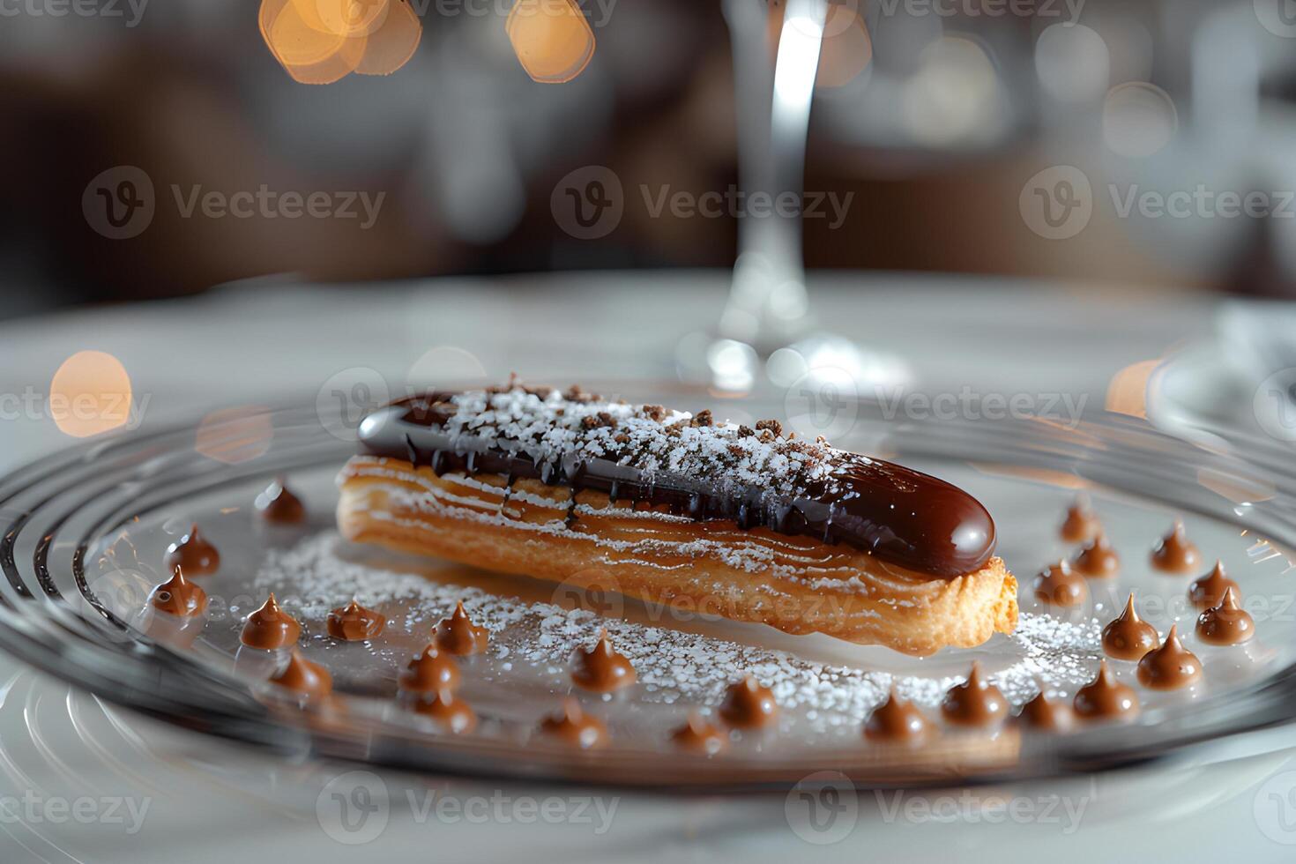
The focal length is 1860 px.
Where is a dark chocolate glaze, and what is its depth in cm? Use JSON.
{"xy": [822, 512], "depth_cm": 32.7}
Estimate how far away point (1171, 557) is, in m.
0.355
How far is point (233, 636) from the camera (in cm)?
32.0
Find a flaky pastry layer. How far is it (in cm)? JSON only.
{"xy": [670, 560], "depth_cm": 34.7}
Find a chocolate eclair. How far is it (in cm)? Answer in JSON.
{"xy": [681, 516], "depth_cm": 34.5}
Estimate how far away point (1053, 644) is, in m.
0.322
